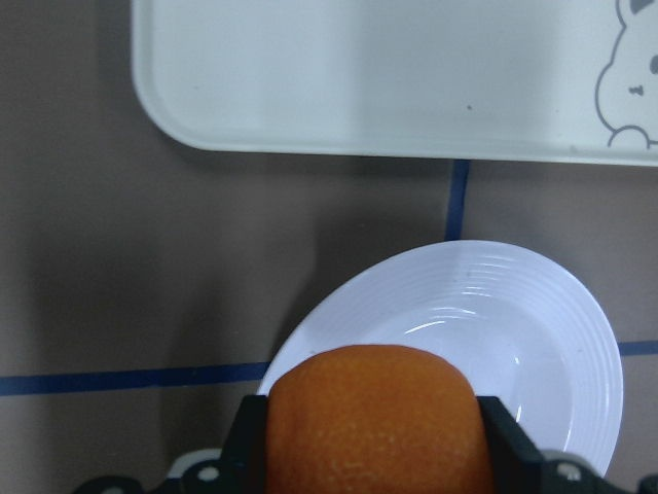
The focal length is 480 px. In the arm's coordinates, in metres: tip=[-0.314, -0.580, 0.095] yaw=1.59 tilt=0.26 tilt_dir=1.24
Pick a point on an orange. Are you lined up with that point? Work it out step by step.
Orange: at (377, 419)
Going straight down, the gripper lands at: (368, 419)
Gap right in the image ≈ -0.003 m
Gap up in the image ≈ 0.008 m
Image right, in the arm's axes = (cos(yaw), sin(yaw)) = (cos(1.59), sin(1.59)) = (-0.019, 1.000)
Image up, in the arm's axes = (-sin(yaw), cos(yaw)) = (-1.000, -0.019)
Move = gap right × image right + gap up × image up = -0.003 × (-0.019, 1.000) + 0.008 × (-1.000, -0.019) = (-0.008, -0.003) m
New position = tip + move = (-0.314, -0.580) + (-0.008, -0.003) = (-0.322, -0.583) m
Distance to move = √((-0.008)² + (-0.003)²) = 0.009 m
Lined up (within 0.02 m)? 0.009 < 0.02, so yes
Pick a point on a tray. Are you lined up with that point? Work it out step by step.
Tray: at (506, 79)
Going straight down, the gripper lands at: (368, 419)
Gap right in the image ≈ 0.104 m
Gap up in the image ≈ 0.125 m
Image right, in the arm's axes = (cos(yaw), sin(yaw)) = (cos(1.59), sin(1.59)) = (-0.019, 1.000)
Image up, in the arm's axes = (-sin(yaw), cos(yaw)) = (-1.000, -0.019)
Move = gap right × image right + gap up × image up = 0.104 × (-0.019, 1.000) + 0.125 × (-1.000, -0.019) = (-0.127, 0.102) m
New position = tip + move = (-0.314, -0.580) + (-0.127, 0.102) = (-0.441, -0.478) m
Distance to move = √((-0.127)² + 0.102²) = 0.163 m
Lined up (within 0.02 m)? 0.163 ≥ 0.02, so no
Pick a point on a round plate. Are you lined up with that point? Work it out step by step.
Round plate: at (495, 308)
Going straight down, the gripper lands at: (368, 419)
Gap right in the image ≈ 0.090 m
Gap up in the image ≈ 0.009 m
Image right, in the arm's axes = (cos(yaw), sin(yaw)) = (cos(1.59), sin(1.59)) = (-0.019, 1.000)
Image up, in the arm's axes = (-sin(yaw), cos(yaw)) = (-1.000, -0.019)
Move = gap right × image right + gap up × image up = 0.090 × (-0.019, 1.000) + 0.009 × (-1.000, -0.019) = (-0.011, 0.090) m
New position = tip + move = (-0.314, -0.580) + (-0.011, 0.090) = (-0.325, -0.490) m
Distance to move = √((-0.011)² + 0.090²) = 0.091 m
Lined up (within 0.02 m)? 0.091 ≥ 0.02, so no
